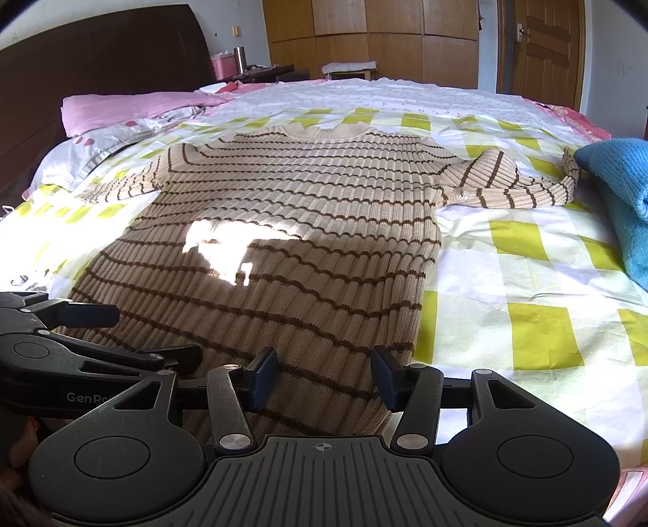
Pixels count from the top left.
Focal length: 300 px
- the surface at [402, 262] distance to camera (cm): 21.2
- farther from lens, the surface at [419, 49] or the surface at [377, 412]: surface at [419, 49]
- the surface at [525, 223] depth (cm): 26.0
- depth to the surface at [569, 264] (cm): 21.4
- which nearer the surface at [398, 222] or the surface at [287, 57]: surface at [398, 222]
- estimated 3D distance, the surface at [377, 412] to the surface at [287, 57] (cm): 272.5
